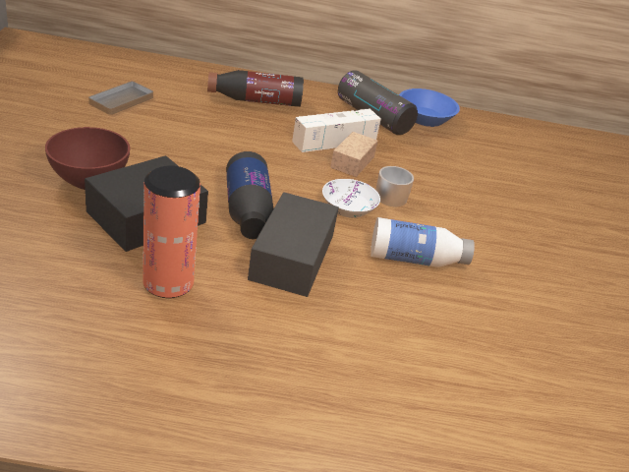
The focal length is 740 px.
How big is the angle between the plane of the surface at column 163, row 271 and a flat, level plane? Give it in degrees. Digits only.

90

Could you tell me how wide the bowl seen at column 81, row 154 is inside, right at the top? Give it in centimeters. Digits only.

9.3

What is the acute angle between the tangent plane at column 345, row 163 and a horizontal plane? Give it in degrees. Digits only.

90

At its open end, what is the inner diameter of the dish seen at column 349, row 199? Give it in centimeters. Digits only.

7.3

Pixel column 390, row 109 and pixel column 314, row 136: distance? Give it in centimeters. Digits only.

14.1

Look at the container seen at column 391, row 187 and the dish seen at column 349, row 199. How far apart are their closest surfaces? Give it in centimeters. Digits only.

0.8

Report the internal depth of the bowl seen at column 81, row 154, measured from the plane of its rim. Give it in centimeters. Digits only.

4.8

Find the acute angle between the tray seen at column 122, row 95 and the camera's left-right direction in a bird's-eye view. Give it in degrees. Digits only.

55

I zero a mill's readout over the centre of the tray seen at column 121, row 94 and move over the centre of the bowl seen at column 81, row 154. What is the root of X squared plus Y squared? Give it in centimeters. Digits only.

22.7

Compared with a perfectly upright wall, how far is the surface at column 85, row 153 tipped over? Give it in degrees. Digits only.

37

